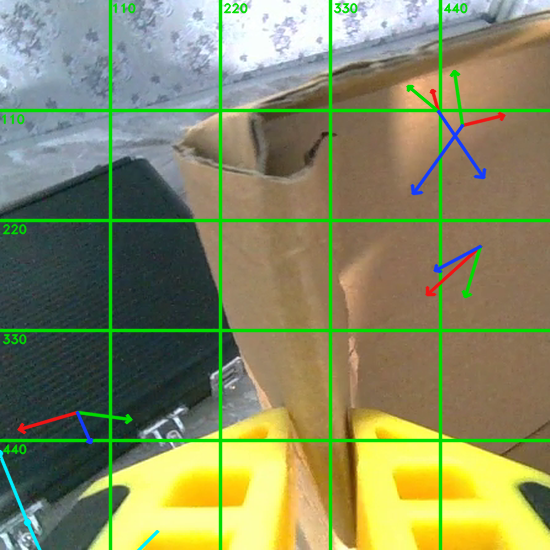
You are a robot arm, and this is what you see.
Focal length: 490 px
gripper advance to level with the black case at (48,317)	198 millimeters
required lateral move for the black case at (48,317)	left
